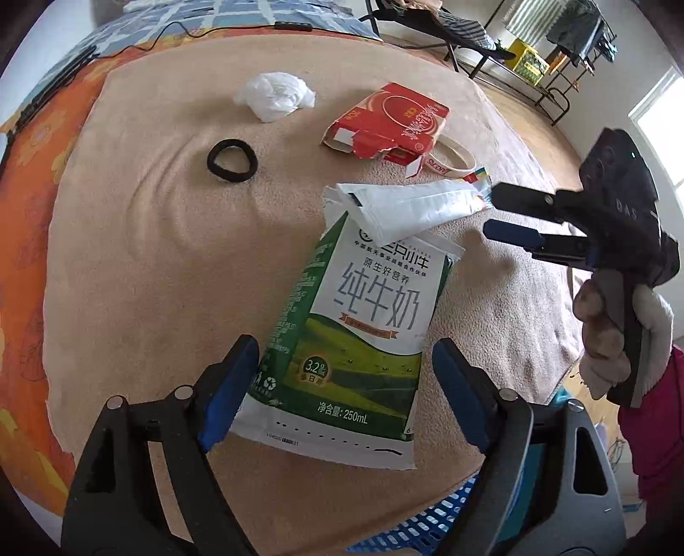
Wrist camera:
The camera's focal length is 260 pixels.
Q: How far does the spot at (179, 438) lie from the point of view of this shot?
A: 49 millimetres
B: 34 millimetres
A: A
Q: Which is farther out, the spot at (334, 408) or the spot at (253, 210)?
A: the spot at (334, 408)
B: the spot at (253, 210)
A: B
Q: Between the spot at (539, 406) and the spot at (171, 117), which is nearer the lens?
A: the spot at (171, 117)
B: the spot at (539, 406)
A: B
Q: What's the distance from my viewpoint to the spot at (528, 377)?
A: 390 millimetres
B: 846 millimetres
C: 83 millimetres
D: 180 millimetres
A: D
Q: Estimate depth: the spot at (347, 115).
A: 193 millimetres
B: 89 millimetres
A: A
